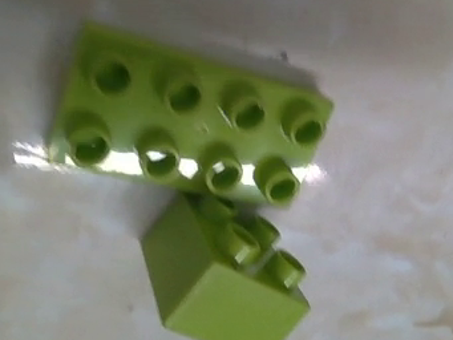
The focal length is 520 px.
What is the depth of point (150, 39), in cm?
12.0
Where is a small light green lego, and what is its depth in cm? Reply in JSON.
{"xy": [225, 288], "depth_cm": 11.5}
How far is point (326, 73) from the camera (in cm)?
13.9
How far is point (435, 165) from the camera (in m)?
0.16
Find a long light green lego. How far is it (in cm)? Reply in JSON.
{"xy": [152, 110], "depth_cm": 11.6}
